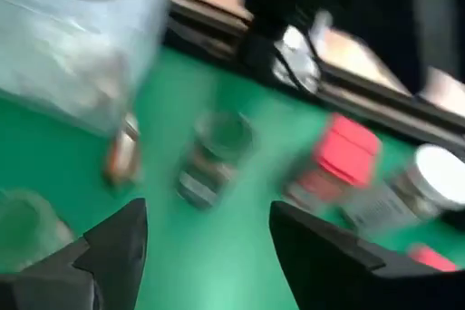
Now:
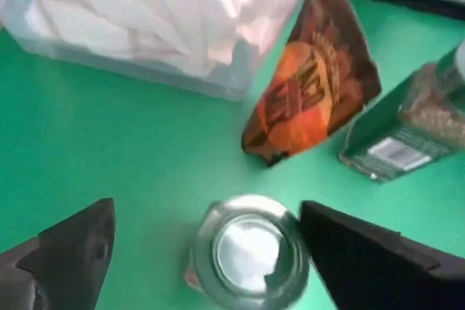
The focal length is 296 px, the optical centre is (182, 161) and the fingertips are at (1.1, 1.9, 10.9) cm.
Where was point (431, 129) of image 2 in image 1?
[205, 171]
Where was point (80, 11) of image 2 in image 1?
out of view
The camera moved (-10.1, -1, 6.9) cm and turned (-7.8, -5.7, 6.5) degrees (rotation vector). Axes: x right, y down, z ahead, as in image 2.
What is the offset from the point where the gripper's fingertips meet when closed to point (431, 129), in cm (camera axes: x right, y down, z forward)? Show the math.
Match in image 1: (205, 171)
Lens distortion: small
Corrected for the turn = (205, 171) rotated by (7.8, 5.7, -6.5) degrees = (234, 126)
Shift in x = 234 - 431 = -197 px
Pixels from centre = 234 - 182 = 52 px
Depth = (focal length * move right - pixels from centre * move ahead) / shift = (296 * (-10.1) - 52 * 6.9) / (-197) = (-2989.6 - 358.8) / (-197) = -3348.4 / (-197) = 17.0 cm
Right of the camera ~ 14.5 cm
Down from the camera ~ -1.9 cm
Offset = (right, down, depth) - fingertips = (14.5, -1.9, 17.0) - (1.1, 1.9, 10.9) = (13.4, -3.8, 6.1) cm
Between the fingers? no
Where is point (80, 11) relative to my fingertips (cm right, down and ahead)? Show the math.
Match in image 1: out of view, so can't triangulate
Estimated depth ~ 20.6 cm
Right of the camera = (x - centre x) * depth / focal length = (80 - 182) * 20.6 / 296 = -7.1 cm
Down from the camera = (y - centre y) * depth / focal length = (11 - 161) * 20.6 / 296 = -10.4 cm
Offset = (right, down, depth) - fingertips = (-7.1, -10.4, 20.6) - (1.1, 1.9, 10.9) = (-8.2, -12.3, 9.7) cm
Between the fingers? no
